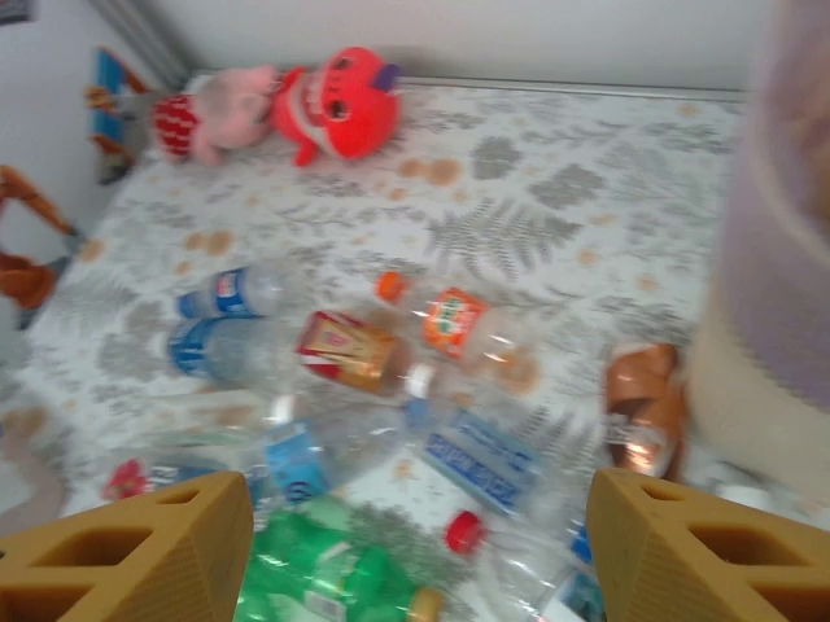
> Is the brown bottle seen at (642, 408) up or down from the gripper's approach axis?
down
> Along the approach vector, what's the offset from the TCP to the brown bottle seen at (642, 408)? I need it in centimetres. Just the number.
22.1
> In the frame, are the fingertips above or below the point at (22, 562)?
above
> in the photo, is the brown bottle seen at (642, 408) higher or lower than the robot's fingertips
higher
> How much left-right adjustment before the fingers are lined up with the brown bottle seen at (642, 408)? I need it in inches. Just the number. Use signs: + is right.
6.2
